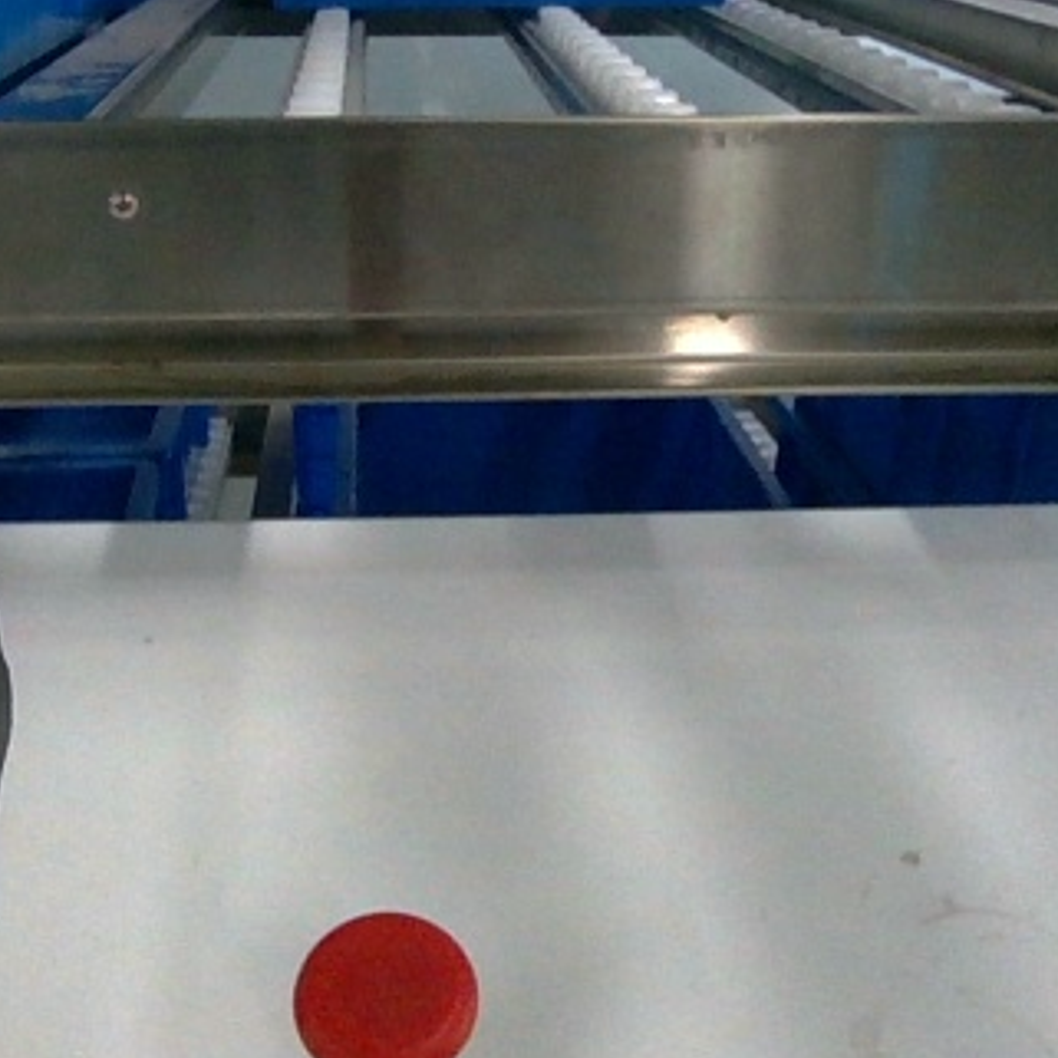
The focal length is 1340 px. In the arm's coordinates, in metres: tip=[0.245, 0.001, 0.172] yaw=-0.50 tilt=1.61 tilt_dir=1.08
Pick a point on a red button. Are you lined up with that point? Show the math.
Red button: pixel (390, 1000)
Spot straight below the gripper: below the picture
Error right in the picture ≈ -0.015 m
Error up in the picture ≈ 0.101 m
Picture right, in the arm's axes = (cos(yaw), sin(yaw)) = (cos(-0.50), sin(-0.50)) = (0.878, -0.479)
Picture up, in the arm's axes = (-sin(yaw), cos(yaw)) = (0.479, 0.878)
Move = error right · picture right + error up · picture up = -0.015 · (0.878, -0.479) + 0.101 · (0.479, 0.878) = (0.035, 0.096) m
Target = tip + move = (0.245, 0.001) + (0.035, 0.096) = (0.280, 0.097) m
Length of the move = √(0.035² + 0.096²) = 0.102 m
Lined up (within 0.02 m)? 0.102 ≥ 0.02, so no
